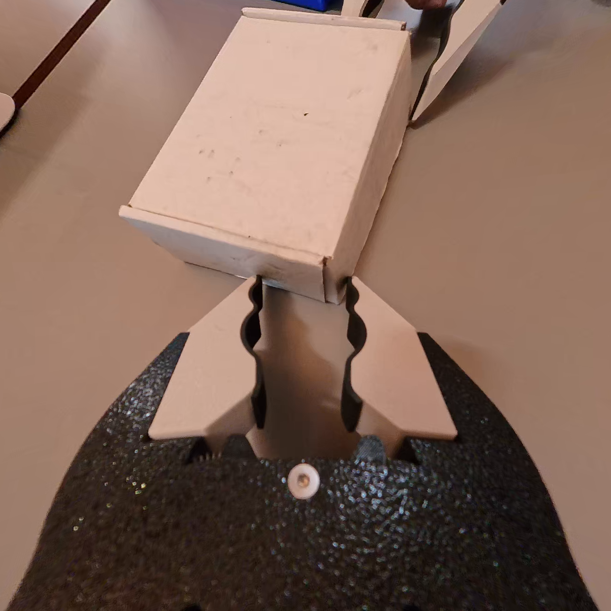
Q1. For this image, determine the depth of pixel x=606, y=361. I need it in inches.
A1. about 5.2 in

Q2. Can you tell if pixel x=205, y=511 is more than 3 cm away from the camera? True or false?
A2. true

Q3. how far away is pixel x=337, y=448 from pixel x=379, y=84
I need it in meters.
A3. about 0.190 m

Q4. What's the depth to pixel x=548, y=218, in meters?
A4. about 0.159 m

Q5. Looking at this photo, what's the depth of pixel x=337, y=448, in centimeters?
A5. about 13.3 cm

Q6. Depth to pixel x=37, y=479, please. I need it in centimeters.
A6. about 14.3 cm

